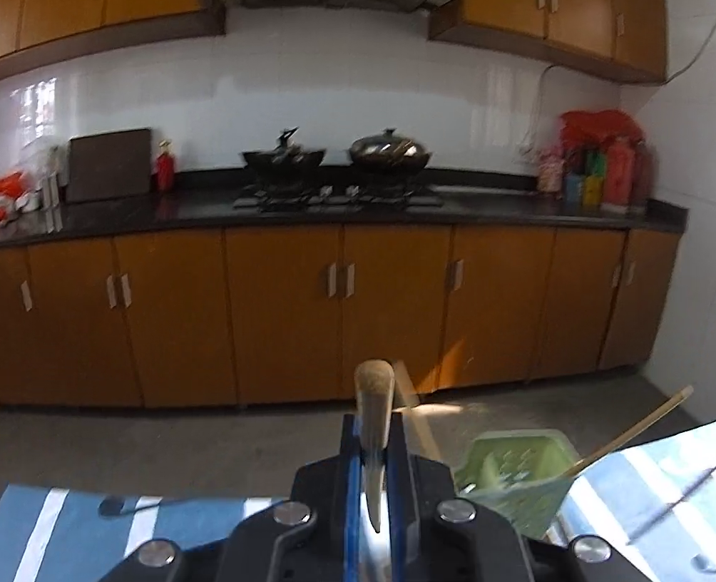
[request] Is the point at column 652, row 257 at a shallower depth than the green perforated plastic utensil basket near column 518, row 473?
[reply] no
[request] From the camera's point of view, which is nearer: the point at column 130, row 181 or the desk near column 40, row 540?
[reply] the desk near column 40, row 540
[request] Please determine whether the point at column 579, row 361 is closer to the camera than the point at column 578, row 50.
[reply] no
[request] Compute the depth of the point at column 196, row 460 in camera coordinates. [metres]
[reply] 1.33 meters
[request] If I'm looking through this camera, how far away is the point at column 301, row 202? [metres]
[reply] 1.45 meters
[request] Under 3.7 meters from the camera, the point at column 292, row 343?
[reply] yes
